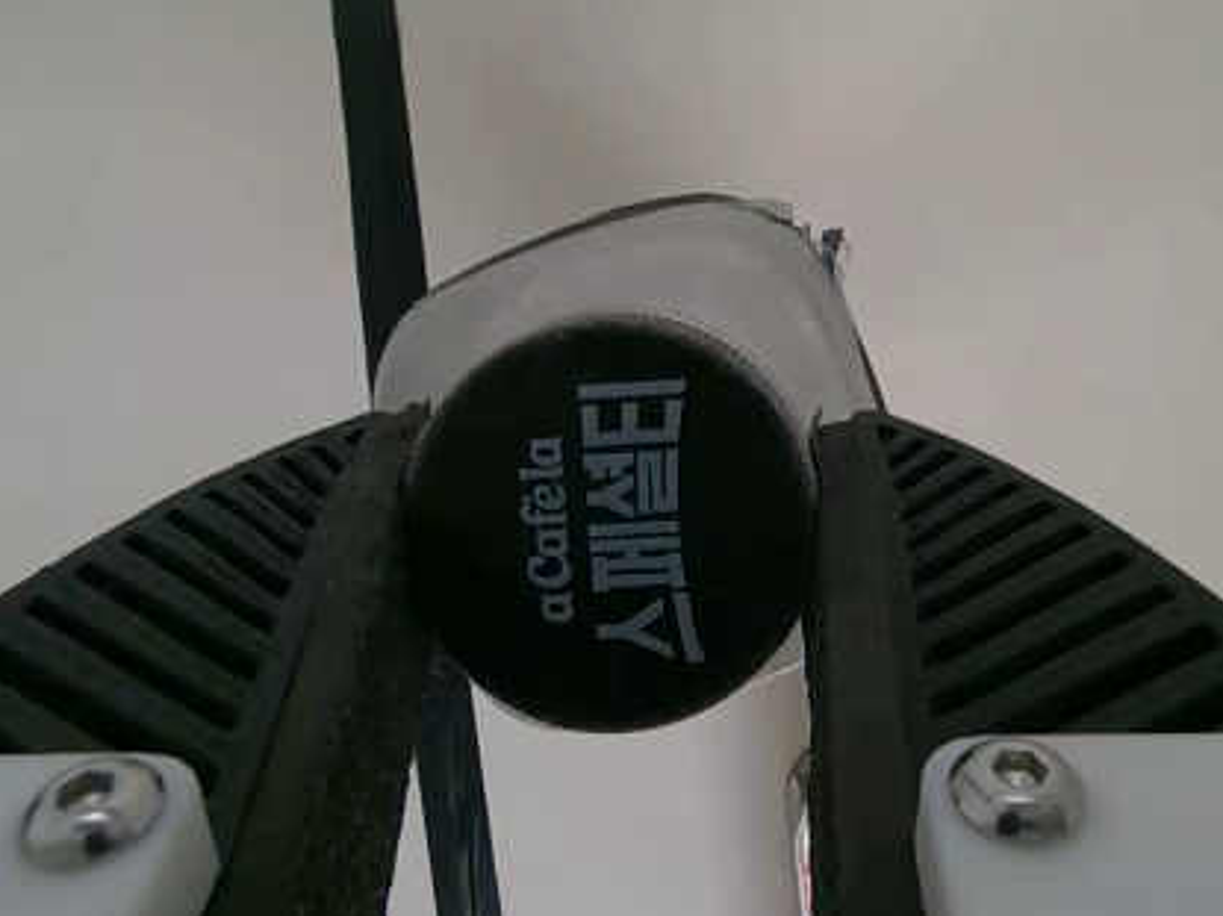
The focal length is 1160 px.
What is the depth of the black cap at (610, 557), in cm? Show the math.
True size ≈ 4.0 cm
Edge pixels: (610, 316), (610, 728)
Apparent size = 728 - 316 = 412 px
Depth = focal length · true size / apparent size = 1160 · 4.0 / 412 = 11.3 cm
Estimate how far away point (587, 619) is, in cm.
10.8
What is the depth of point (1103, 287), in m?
0.349
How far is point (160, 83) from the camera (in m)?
0.340
